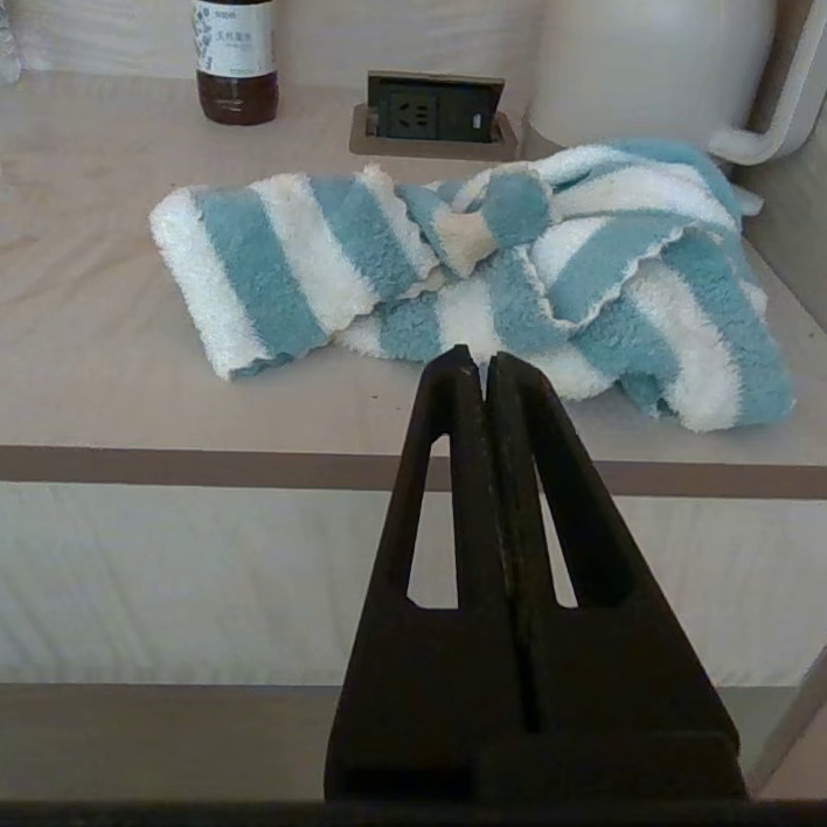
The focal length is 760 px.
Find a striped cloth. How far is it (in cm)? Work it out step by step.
Position in the image: (563, 262)
Opposite edges: (199, 331), (753, 277)
Apparent size = √((753 − 199)² + (331 − 277)²) = 557 px
Actual size ≈ 27.1 cm
Depth = focal length × actual size ÷ apparent size = 760 × 27.1 ÷ 557 = 37.0 cm
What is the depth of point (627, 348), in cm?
32.9
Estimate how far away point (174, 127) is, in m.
0.650
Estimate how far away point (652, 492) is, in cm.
35.2
